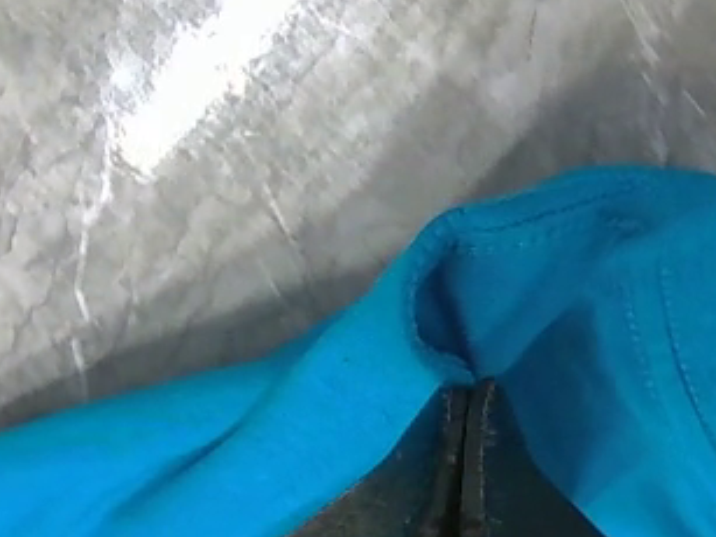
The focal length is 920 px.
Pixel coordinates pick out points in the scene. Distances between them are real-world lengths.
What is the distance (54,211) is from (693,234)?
131 millimetres

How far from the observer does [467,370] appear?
155mm

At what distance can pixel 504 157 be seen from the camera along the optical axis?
0.541ft

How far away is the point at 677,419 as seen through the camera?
17.6 cm

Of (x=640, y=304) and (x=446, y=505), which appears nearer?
(x=446, y=505)

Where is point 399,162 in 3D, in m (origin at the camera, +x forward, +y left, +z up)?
(0.172, -0.008, 0.020)

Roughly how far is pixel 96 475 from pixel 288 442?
0.234ft

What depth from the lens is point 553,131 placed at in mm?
159

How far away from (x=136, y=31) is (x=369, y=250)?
0.192ft

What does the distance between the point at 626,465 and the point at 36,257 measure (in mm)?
135

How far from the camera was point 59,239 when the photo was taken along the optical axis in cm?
20.8

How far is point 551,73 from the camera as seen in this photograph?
15.4 cm

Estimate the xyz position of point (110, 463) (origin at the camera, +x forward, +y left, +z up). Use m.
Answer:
(0.223, 0.057, -0.046)

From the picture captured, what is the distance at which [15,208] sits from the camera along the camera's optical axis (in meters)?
0.21

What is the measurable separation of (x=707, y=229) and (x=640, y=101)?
0.087 ft

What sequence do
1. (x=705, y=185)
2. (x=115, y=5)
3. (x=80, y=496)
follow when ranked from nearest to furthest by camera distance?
1. (x=705, y=185)
2. (x=115, y=5)
3. (x=80, y=496)

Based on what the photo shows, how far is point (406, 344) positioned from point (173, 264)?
0.07 metres

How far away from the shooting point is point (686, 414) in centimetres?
17.5

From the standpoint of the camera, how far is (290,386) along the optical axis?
0.18m

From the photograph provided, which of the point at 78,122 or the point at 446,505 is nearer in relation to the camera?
the point at 446,505

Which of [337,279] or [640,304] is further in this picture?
[337,279]

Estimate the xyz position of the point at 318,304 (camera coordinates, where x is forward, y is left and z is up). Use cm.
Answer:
(19.6, 0.8, -0.8)

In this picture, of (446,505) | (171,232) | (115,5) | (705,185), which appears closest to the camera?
(446,505)
